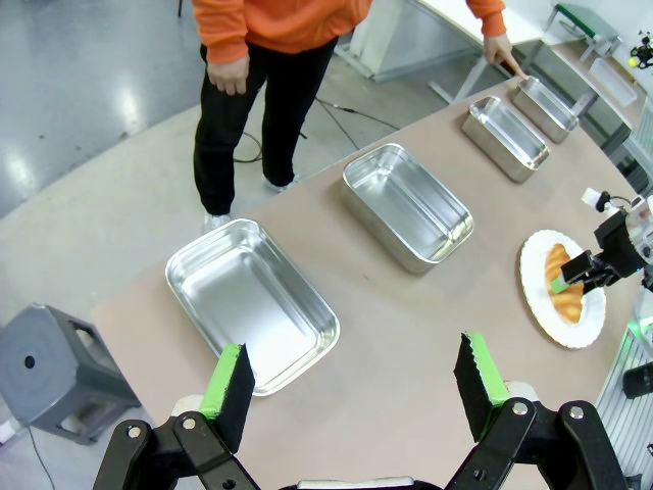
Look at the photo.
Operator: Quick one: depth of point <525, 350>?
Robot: Roughly 0.49 m from the viewpoint.
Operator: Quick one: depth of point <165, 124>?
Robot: Roughly 1.63 m from the viewpoint.
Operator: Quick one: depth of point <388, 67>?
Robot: Roughly 2.09 m from the viewpoint.
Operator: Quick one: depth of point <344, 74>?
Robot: Roughly 2.09 m from the viewpoint.
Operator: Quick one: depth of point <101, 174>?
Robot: Roughly 1.44 m from the viewpoint.
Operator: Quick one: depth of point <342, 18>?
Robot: Roughly 0.73 m from the viewpoint.
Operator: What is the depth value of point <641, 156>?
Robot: Around 1.15 m.
